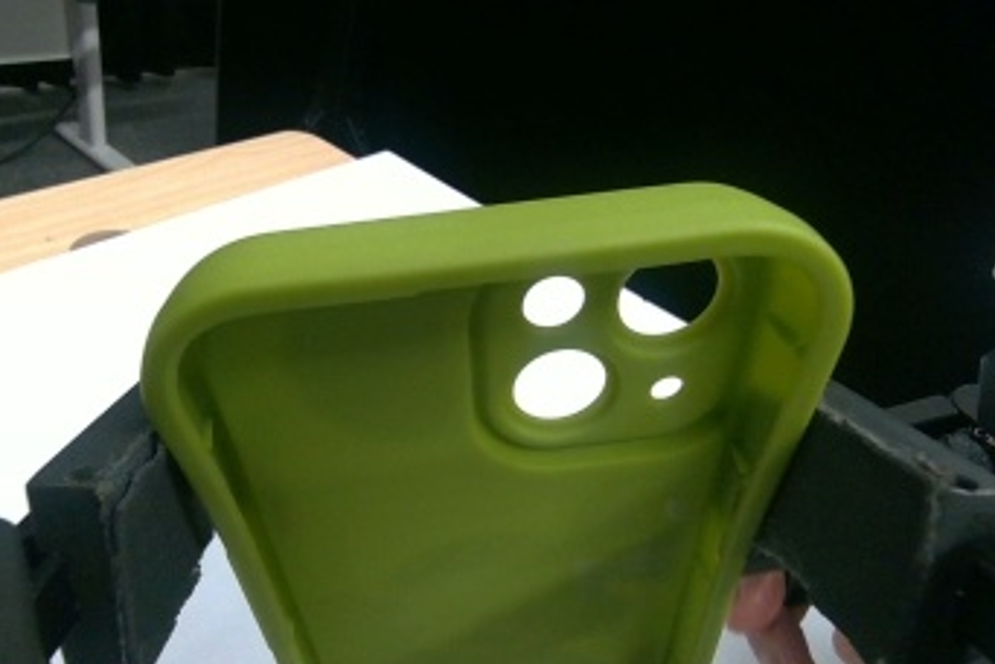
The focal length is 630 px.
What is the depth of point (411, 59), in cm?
131.0
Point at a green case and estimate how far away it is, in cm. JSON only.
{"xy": [487, 551], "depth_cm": 9.0}
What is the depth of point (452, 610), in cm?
9.6
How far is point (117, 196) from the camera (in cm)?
43.1
